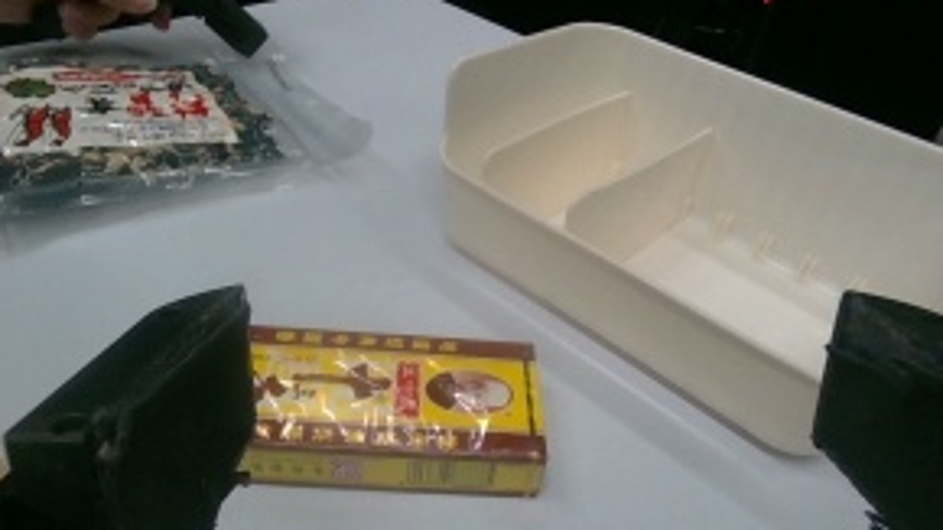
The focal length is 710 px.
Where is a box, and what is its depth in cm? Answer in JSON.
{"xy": [391, 411], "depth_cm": 25.7}
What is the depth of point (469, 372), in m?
0.275
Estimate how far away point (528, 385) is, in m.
0.272
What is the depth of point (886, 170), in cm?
32.9
